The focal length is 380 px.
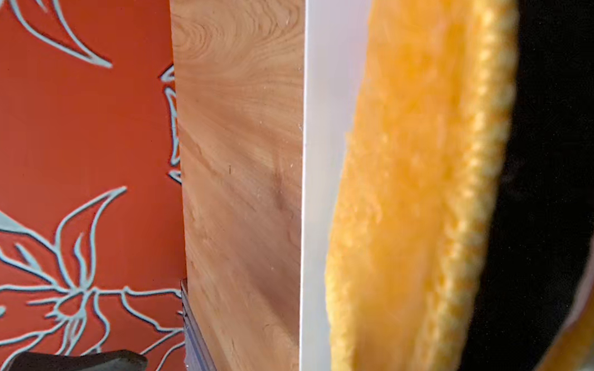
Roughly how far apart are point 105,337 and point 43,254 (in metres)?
0.16

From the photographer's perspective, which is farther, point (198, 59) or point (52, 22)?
point (52, 22)

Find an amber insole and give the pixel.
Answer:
(420, 154)

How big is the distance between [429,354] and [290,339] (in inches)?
8.64

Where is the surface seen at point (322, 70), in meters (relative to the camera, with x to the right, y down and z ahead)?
(0.009, -0.034, 0.121)

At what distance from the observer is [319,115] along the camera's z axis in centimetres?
12.5

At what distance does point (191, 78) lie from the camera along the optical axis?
0.44 metres

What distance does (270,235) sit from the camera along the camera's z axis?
283 mm

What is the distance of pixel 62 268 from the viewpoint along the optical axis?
599mm

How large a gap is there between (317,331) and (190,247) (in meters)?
0.44

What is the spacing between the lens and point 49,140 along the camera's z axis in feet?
1.80

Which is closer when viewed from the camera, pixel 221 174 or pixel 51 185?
pixel 221 174

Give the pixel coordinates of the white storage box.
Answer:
(323,96)

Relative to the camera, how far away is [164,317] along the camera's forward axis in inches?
27.27

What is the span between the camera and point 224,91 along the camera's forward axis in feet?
1.11

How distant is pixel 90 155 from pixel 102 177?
32mm

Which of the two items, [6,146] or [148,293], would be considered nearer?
[6,146]

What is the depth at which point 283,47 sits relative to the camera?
0.23 metres

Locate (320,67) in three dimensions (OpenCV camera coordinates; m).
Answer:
(0.008, -0.035, 0.121)
